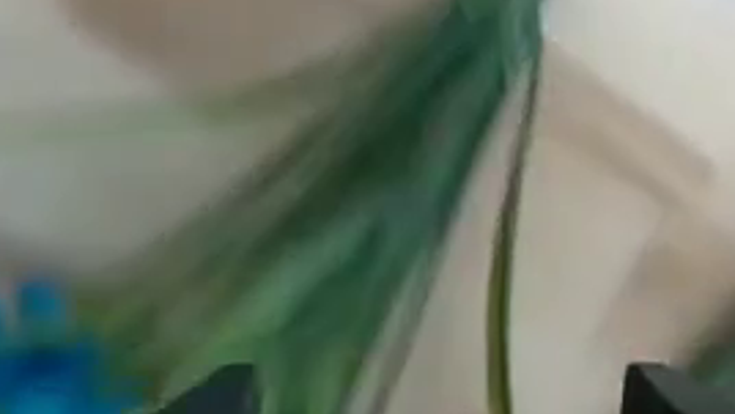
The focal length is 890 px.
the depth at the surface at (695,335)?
21.0 cm
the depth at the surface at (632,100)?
21.1 cm
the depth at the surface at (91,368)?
18.9 cm
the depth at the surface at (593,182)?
20.9 cm
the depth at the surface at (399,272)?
19.9 cm
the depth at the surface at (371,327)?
19.8 cm
